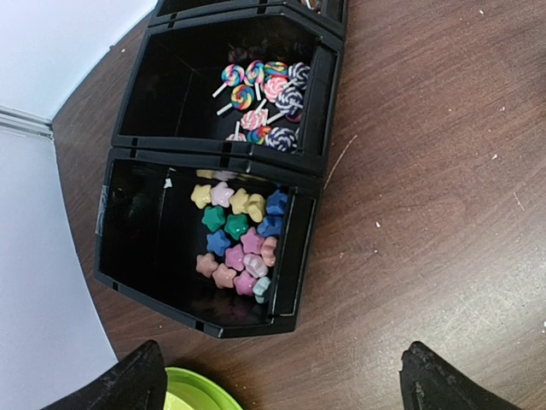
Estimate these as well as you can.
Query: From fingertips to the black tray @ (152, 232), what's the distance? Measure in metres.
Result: 0.232 m
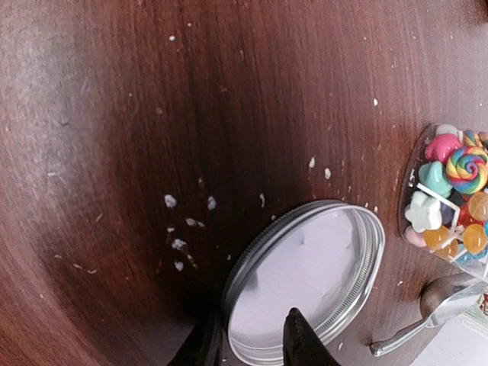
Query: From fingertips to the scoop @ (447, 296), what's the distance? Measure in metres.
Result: 0.211 m
